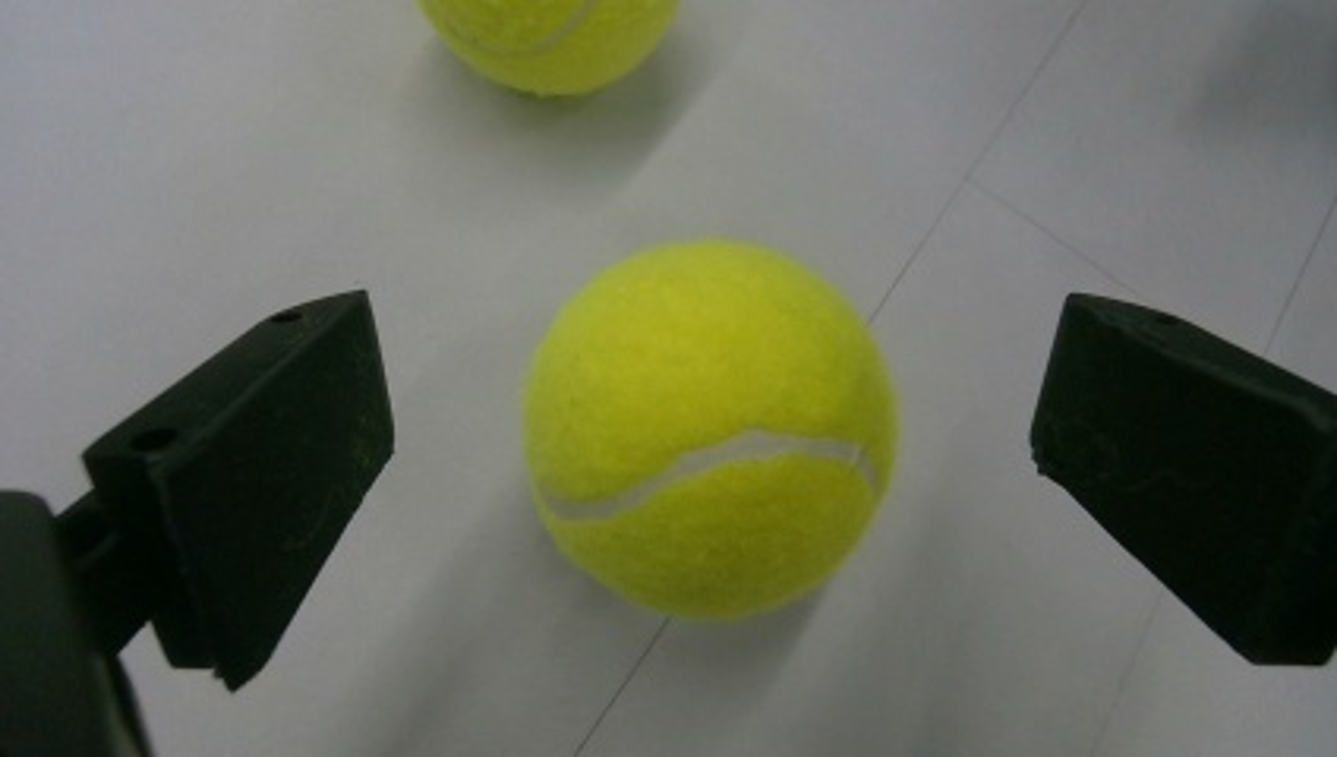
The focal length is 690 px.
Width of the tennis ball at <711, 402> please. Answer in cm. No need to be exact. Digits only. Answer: 6
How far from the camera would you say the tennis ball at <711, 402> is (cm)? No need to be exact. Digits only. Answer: 9
